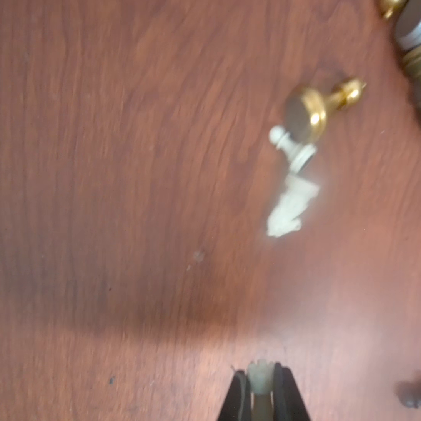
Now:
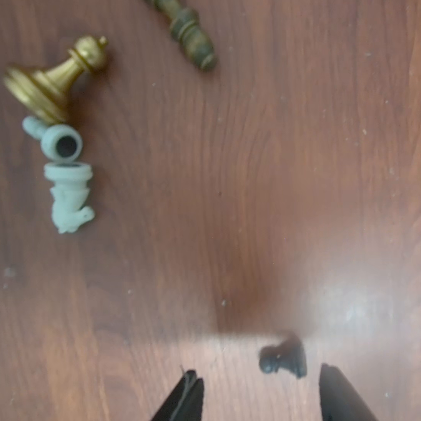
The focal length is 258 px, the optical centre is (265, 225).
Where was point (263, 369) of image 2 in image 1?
[403, 402]
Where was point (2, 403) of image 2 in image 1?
[141, 383]
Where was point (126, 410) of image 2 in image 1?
hidden
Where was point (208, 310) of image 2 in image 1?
[366, 337]
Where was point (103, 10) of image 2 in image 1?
[361, 59]
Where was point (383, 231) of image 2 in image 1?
out of view
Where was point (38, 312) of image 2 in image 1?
[212, 301]
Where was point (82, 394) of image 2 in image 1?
[224, 391]
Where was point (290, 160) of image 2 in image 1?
out of view
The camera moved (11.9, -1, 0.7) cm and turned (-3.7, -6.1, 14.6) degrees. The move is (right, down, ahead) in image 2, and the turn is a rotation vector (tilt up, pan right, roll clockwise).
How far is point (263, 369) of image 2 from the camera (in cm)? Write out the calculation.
In image 1: (403, 402)
Lens distortion: small, but non-square pixels can throw off triangulation
Depth by eye ≈ 14.3 cm
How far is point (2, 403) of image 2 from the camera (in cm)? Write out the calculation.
In image 1: (141, 383)
Lens distortion: small, but non-square pixels can throw off triangulation
Depth by eye ≈ 14.7 cm
